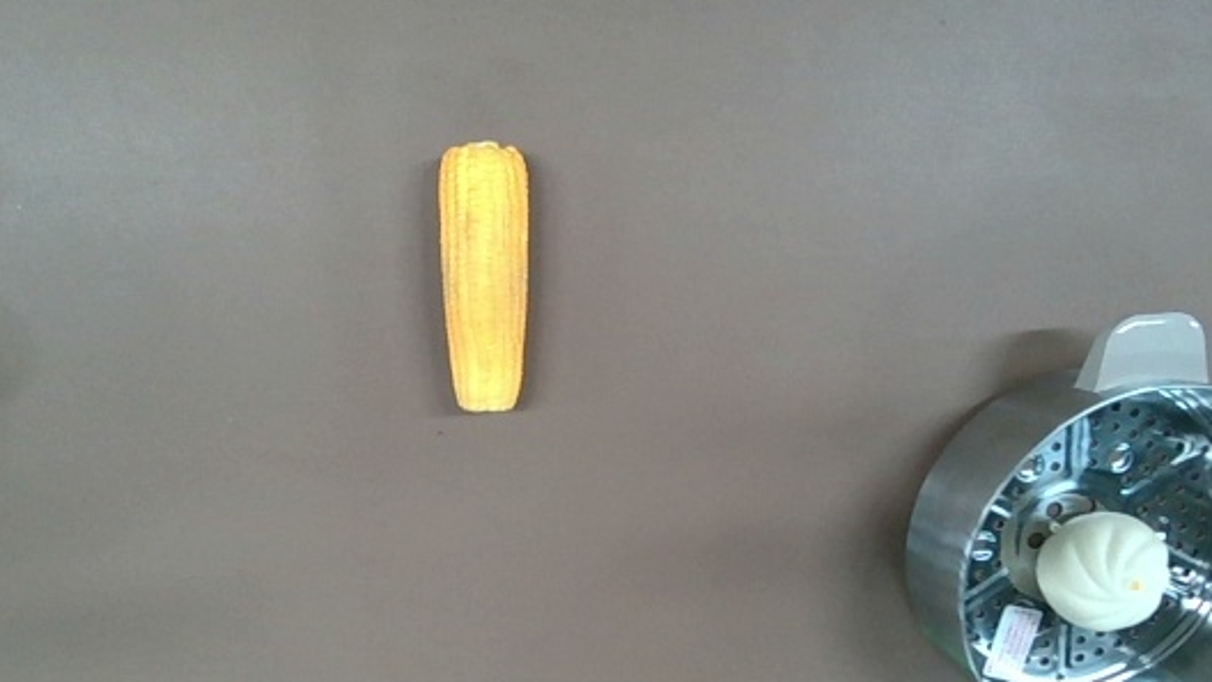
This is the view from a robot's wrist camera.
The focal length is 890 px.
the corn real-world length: 152 mm.
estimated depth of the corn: 495 mm.
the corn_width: 48 mm.
